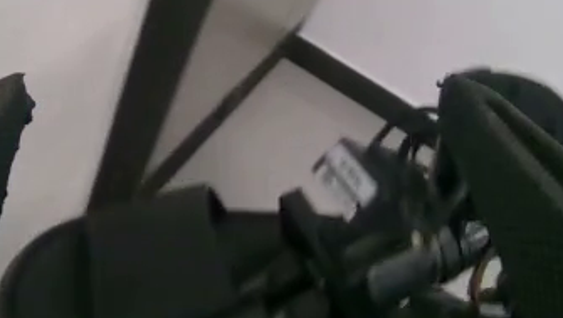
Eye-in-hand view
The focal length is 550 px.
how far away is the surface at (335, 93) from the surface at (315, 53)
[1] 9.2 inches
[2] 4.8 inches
[2] 4.8 inches
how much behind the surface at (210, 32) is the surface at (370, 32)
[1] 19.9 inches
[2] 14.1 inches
[1] 19.9 inches
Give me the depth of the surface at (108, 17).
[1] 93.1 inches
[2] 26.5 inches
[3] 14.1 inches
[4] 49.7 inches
[3] 14.1 inches
